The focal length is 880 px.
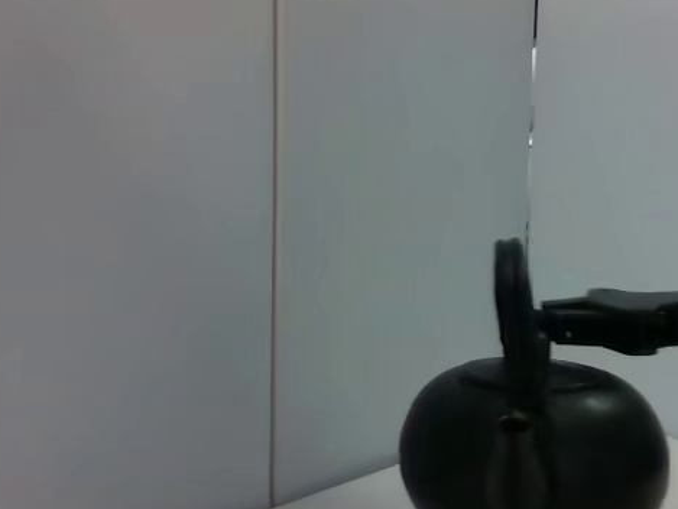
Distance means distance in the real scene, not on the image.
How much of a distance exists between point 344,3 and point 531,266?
0.395m

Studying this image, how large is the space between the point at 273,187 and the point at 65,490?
0.826 feet

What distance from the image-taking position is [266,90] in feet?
2.084

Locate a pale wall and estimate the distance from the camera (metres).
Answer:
(126,232), 0.550 metres

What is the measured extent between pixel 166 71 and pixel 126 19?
4.0 cm

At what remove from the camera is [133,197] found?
0.552 m

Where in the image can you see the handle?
(513, 300)

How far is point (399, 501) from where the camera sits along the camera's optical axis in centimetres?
67.0

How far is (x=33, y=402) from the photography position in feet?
1.666

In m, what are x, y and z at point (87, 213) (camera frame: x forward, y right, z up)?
(0.529, -0.148, 0.024)

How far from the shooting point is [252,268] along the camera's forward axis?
0.633 m

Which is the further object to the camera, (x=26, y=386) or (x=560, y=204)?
(x=560, y=204)

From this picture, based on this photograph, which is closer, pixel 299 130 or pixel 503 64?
pixel 299 130

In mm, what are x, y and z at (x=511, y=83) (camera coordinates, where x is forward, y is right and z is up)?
(906, 176, 175)

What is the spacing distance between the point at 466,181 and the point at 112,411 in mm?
432

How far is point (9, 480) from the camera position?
49.9 cm

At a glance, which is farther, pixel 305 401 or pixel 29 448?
pixel 305 401

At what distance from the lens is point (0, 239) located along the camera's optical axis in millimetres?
489

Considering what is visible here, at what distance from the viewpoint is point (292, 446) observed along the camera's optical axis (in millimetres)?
673
